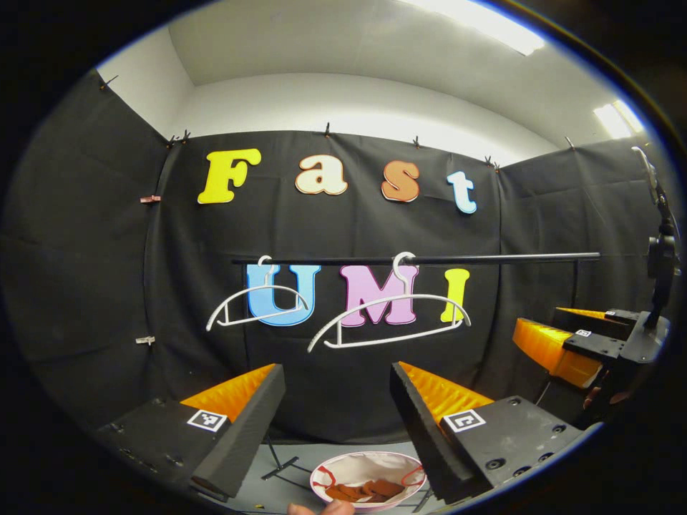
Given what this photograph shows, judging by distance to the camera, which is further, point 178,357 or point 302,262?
point 178,357

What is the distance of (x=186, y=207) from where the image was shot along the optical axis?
86.9cm

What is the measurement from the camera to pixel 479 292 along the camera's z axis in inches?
41.76

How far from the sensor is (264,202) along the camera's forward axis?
94.9cm

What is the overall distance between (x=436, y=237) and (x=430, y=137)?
0.72 m

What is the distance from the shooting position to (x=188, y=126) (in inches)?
38.93

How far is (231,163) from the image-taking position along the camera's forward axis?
3.032ft

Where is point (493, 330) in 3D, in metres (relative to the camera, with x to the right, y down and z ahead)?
(0.872, 0.472, 1.057)

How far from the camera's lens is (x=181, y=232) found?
2.807 ft

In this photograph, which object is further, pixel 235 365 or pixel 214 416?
pixel 235 365

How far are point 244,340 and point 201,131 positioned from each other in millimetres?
1384

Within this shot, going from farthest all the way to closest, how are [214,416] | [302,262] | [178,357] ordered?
[178,357], [302,262], [214,416]

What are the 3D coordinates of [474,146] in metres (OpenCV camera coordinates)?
(0.905, -0.866, 1.204)

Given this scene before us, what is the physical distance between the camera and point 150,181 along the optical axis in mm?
761

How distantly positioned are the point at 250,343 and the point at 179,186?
921mm

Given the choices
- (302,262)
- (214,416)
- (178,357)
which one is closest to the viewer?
(214,416)

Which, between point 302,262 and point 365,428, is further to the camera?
point 365,428

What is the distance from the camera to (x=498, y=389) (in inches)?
34.99

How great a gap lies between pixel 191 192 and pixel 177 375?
103.8 centimetres

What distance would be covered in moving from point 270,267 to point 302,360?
0.48 metres

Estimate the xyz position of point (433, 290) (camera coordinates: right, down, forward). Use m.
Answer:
(0.429, 0.175, 1.022)

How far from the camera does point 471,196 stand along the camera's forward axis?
3.627 feet

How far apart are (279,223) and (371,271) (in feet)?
1.53
